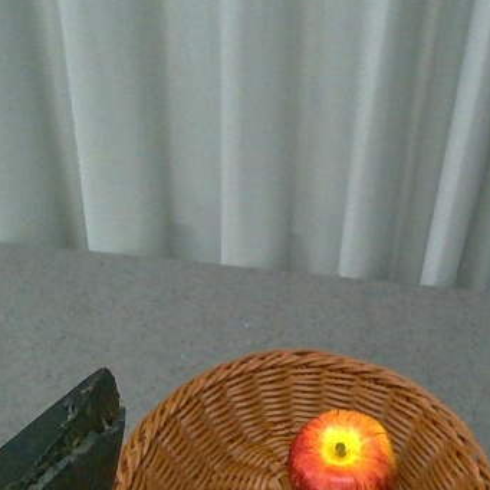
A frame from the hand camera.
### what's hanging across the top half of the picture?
a pale curtain

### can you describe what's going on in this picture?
a brown woven basket sits on a speckled grey surface with a single red and yellow apple inside it. pale grey-white curtains hang across the background, and a dark gripper finger pokes in from the lower left.

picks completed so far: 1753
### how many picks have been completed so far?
1753 picks have been completed so far.

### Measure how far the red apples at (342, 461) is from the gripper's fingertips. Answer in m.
0.27

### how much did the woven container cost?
can't tell from the photo

